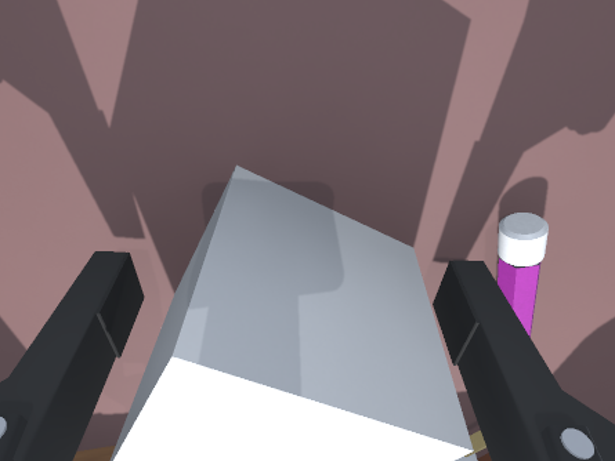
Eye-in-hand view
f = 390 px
(1) Give the 3D distance separating point (307, 191) and point (64, 44).
(1) 0.7in
(2) 1.3in
(3) 2.4in
Solution: 3
(2) As seen in the photo, which lies farther from the camera: point (307, 191) or point (346, 18)?
(1) point (346, 18)
(2) point (307, 191)
Solution: 2
(3) Say the depth of the cube located at (292, 363).
(1) 4.3in
(2) 2.4in
Solution: 2
